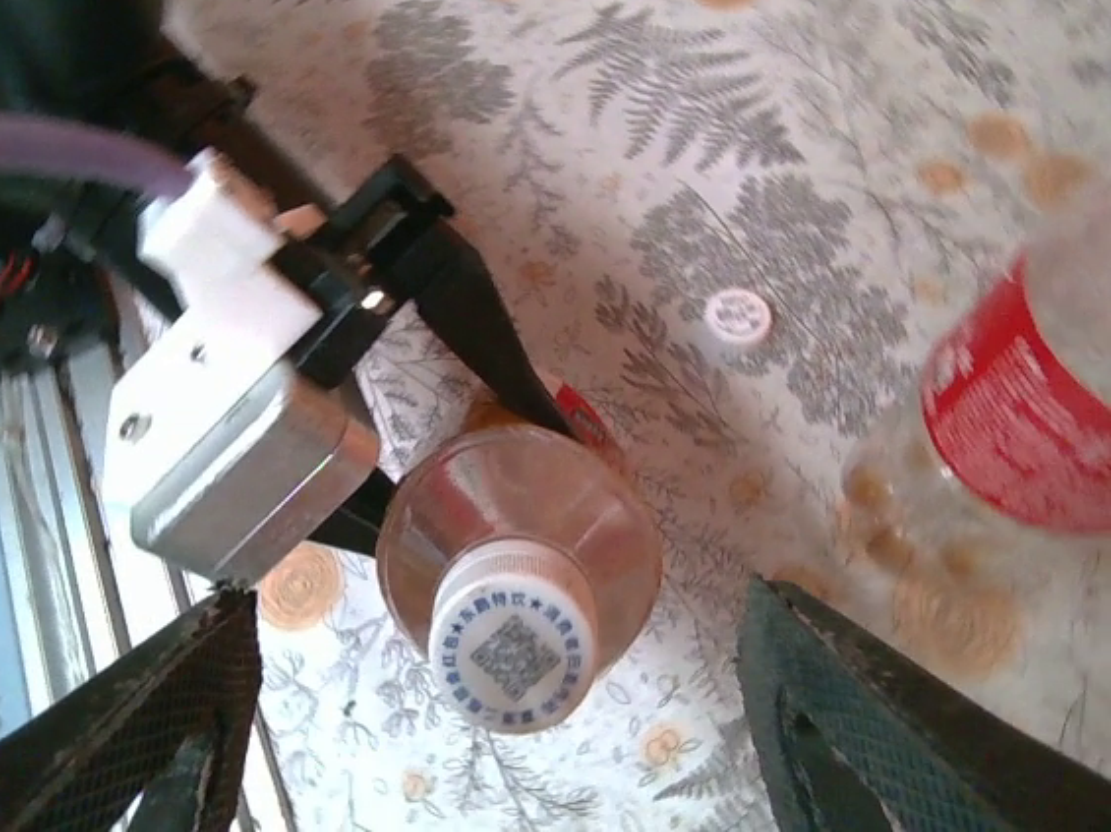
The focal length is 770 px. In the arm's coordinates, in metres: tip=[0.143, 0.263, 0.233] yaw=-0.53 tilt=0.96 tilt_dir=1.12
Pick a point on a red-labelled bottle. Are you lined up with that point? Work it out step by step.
Red-labelled bottle: pixel (1023, 402)
Spot straight below the gripper: (524, 659)
Error right in the picture ≈ 0.113 m
Error up in the picture ≈ 0.056 m
Picture right, in the arm's axes = (cos(yaw), sin(yaw)) = (cos(-0.53), sin(-0.53)) = (0.863, -0.506)
Picture up, in the arm's axes = (-sin(yaw), cos(yaw)) = (0.506, 0.863)
Move = error right × picture right + error up × picture up = 0.113 × (0.863, -0.506) + 0.056 × (0.506, 0.863) = (0.126, -0.009) m
Goal = tip + move = (0.143, 0.263) + (0.126, -0.009) = (0.269, 0.254) m
Distance to move = √(0.126² + (-0.009)²) = 0.126 m
Lined up (within 0.02 m)? 0.126 ≥ 0.02, so no
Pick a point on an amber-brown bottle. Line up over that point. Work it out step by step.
Amber-brown bottle: pixel (524, 518)
Spot straight below the gripper: (524, 659)
Error right in the picture ≈ -0.001 m
Error up in the picture ≈ 0.032 m
Picture right, in the arm's axes = (cos(yaw), sin(yaw)) = (cos(-0.53), sin(-0.53)) = (0.863, -0.506)
Picture up, in the arm's axes = (-sin(yaw), cos(yaw)) = (0.506, 0.863)
Move = error right × picture right + error up × picture up = -0.001 × (0.863, -0.506) + 0.032 × (0.506, 0.863) = (0.015, 0.028) m
Goal = tip + move = (0.143, 0.263) + (0.015, 0.028) = (0.158, 0.291) m
Distance to move = √(0.015² + 0.028²) = 0.032 m
Lined up already (within 0.02 m)? 0.032 ≥ 0.02, so no
